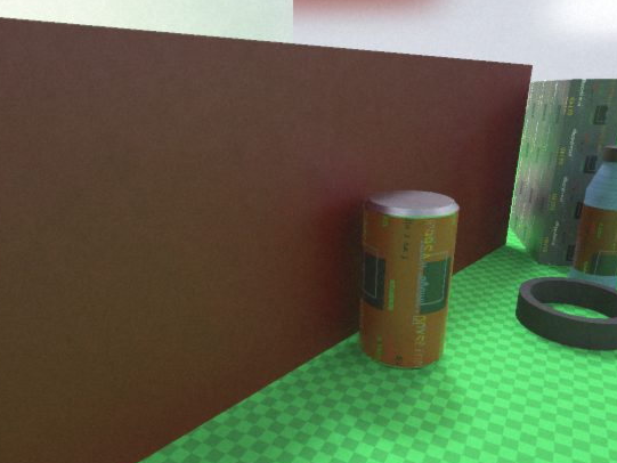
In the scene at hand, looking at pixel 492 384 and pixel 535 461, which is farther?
pixel 492 384

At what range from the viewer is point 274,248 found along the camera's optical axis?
289 mm

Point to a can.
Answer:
(406, 276)

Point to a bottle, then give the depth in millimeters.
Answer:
(608, 218), 437 millimeters

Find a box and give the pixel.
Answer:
(562,160)

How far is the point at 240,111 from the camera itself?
0.250 meters

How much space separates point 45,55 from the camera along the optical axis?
17.9cm

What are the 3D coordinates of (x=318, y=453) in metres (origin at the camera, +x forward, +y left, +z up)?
(0.250, -0.006, -0.127)

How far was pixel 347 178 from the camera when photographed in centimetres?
32.8

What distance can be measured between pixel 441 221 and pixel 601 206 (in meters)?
0.248

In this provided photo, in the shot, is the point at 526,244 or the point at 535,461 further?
the point at 526,244

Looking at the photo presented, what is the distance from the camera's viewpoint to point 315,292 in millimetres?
328

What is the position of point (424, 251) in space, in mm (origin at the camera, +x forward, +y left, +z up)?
(295, -77, -14)

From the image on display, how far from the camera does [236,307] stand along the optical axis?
27.5 centimetres

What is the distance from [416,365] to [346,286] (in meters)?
0.080

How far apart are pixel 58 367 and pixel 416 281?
213 millimetres

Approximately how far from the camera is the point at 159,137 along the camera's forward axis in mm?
219

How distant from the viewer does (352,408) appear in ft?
0.938

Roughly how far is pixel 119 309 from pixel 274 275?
102mm

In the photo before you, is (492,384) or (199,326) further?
(492,384)
